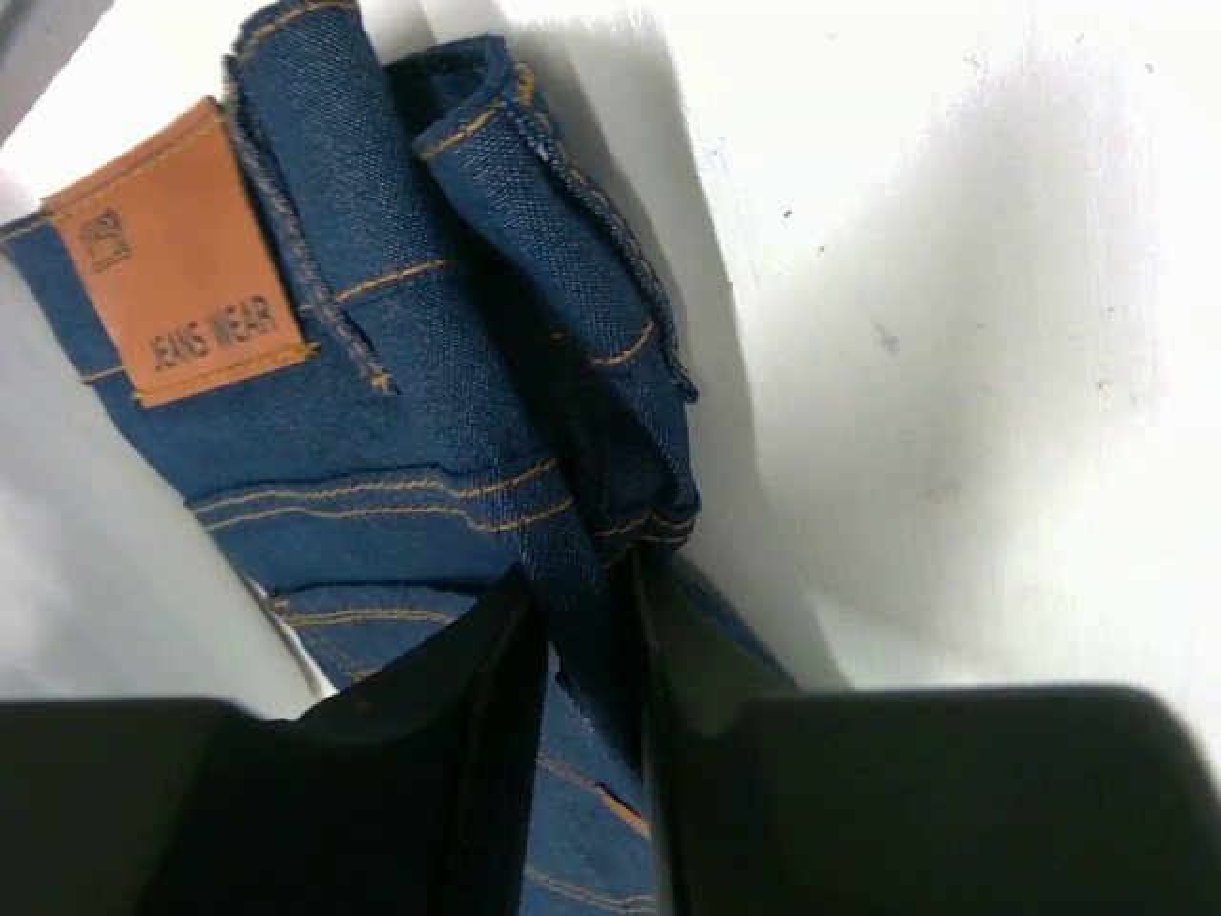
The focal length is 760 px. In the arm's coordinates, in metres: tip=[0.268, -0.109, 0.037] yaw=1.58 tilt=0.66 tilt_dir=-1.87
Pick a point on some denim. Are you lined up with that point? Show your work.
Denim: at (481, 420)
Where the gripper would land if lowered vertically: (654, 491)
Offset right in the image ≈ -0.007 m
Offset up in the image ≈ 0.040 m
Image right, in the arm's axes = (cos(yaw), sin(yaw)) = (cos(1.58), sin(1.58)) = (-0.009, 1.000)
Image up, in the arm's axes = (-sin(yaw), cos(yaw)) = (-1.000, -0.009)
Move = offset right × image right + offset up × image up = -0.007 × (-0.009, 1.000) + 0.040 × (-1.000, -0.009) = (-0.040, -0.007) m
Target = tip + move = (0.268, -0.109) + (-0.040, -0.007) = (0.228, -0.116) m
Length of the move = √((-0.040)² + (-0.007)²) = 0.041 m
Lined up (within 0.02 m)? 0.041 ≥ 0.02, so no
